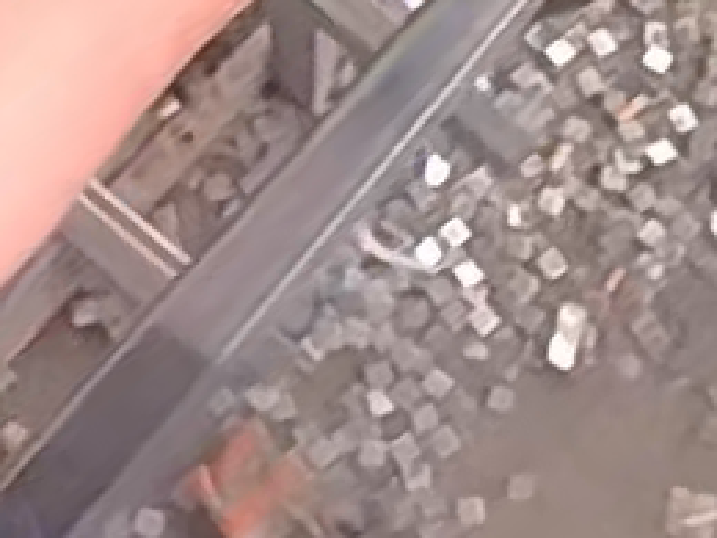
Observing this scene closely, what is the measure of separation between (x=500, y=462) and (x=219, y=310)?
36.20 inches

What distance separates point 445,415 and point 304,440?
0.13 metres

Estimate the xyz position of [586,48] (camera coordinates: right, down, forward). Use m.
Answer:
(0.217, -0.210, 1.594)

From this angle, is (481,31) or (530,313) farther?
(530,313)

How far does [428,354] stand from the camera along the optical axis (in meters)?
1.50

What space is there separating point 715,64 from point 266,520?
60.6cm

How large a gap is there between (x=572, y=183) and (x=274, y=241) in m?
0.96

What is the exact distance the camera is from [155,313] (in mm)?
593

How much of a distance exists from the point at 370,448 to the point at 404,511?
0.202 ft

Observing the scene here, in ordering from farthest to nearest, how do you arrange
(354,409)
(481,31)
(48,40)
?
(354,409) > (481,31) > (48,40)

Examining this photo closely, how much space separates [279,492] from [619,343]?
333mm

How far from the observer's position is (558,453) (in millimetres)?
1498

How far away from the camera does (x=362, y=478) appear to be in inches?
57.99

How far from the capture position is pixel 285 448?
1466mm

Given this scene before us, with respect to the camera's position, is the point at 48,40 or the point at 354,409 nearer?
the point at 48,40

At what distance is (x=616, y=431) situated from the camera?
1.50 metres

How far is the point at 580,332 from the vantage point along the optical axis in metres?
1.51

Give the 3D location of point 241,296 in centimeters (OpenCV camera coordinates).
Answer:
(-4.2, 1.0, 60.8)

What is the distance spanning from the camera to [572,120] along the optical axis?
5.135 ft

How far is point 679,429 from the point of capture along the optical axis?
1.50 metres

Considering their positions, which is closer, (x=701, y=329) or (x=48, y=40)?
(x=48, y=40)

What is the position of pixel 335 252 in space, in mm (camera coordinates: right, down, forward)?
(-21, -15, 1500)

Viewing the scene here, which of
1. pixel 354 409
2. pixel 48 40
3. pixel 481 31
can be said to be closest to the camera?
pixel 48 40
